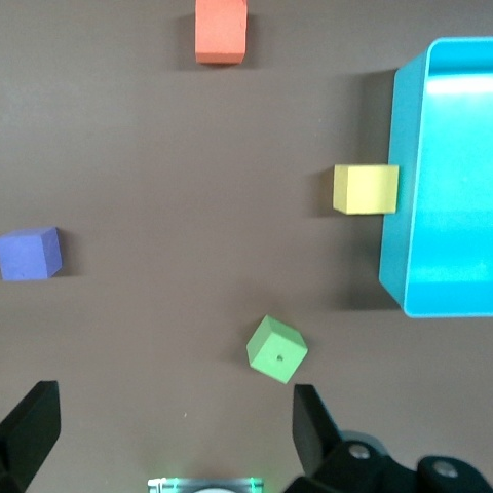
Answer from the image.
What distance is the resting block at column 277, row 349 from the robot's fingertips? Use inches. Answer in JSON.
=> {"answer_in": 16.3}
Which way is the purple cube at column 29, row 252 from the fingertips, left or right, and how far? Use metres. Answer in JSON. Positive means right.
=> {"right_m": -0.219}
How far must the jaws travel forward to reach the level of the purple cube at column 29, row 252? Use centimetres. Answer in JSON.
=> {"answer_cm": 36.6}
